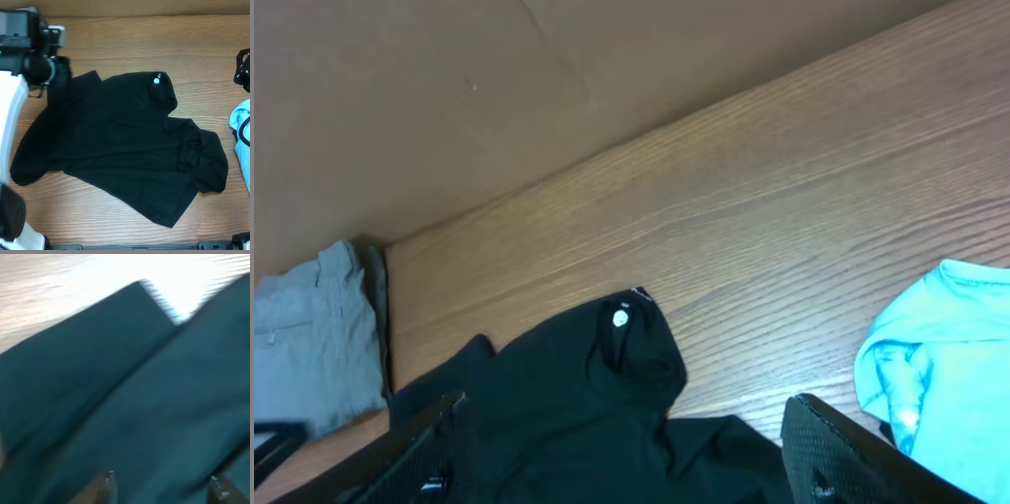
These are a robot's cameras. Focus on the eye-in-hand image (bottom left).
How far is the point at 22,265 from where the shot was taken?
0.960 feet

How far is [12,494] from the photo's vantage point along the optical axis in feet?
0.911

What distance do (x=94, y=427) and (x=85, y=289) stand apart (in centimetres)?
12.1

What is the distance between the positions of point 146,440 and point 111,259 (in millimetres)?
164

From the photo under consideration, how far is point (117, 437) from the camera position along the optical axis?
0.288m

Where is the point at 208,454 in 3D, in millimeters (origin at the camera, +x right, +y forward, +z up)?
(77, 295, -69)

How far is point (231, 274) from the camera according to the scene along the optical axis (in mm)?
305

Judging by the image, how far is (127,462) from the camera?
0.944 feet

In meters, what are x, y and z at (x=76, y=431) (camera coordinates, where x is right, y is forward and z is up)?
(-0.039, 0.285, -0.044)

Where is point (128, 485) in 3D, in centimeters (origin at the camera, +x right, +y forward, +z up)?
(0.4, 28.6, -9.1)

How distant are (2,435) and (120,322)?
0.135 meters

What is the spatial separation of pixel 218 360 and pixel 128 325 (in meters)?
0.089

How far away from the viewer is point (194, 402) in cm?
29.5

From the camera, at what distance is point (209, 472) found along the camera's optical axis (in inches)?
11.61

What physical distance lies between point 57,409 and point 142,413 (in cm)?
7.2

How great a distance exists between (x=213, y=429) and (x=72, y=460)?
0.127 metres

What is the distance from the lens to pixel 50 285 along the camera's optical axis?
0.963ft

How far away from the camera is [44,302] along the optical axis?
29.3 cm
